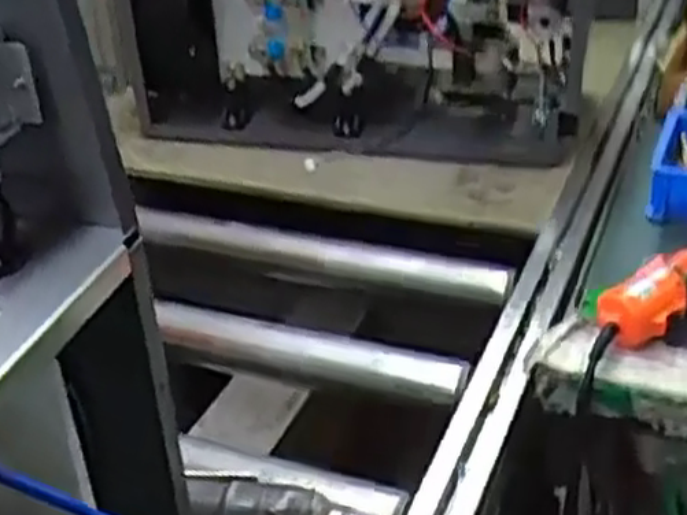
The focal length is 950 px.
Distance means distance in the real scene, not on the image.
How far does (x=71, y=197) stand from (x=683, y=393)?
445 mm

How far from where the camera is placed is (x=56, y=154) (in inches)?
16.76

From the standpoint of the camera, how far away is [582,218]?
899 mm

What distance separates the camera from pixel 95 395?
484 millimetres

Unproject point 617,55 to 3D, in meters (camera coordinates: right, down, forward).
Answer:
(0.455, -0.335, 1.572)

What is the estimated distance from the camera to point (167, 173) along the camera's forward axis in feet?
3.46

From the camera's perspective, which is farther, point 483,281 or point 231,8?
point 231,8

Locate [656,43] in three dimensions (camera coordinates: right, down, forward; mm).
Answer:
(411, -282, 1244)

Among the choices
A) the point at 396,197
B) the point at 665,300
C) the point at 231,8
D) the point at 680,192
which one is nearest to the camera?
the point at 665,300

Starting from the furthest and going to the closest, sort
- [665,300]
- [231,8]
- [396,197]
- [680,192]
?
1. [231,8]
2. [396,197]
3. [680,192]
4. [665,300]

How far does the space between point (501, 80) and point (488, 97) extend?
0.093 ft

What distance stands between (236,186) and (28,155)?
60.5 centimetres

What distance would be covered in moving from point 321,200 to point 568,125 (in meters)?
0.28

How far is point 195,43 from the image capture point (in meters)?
1.12

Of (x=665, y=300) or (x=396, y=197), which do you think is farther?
(x=396, y=197)

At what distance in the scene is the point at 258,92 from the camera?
44.66 inches

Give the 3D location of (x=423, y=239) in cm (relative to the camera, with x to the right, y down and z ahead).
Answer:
(7.9, -1.8, 94.8)

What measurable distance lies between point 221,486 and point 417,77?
657 mm

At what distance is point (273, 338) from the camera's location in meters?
0.80

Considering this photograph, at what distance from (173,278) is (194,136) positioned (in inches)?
8.85

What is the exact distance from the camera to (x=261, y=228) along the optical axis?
0.97 metres

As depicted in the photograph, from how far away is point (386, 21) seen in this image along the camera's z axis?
1021mm

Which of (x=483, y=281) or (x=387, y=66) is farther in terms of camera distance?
(x=387, y=66)
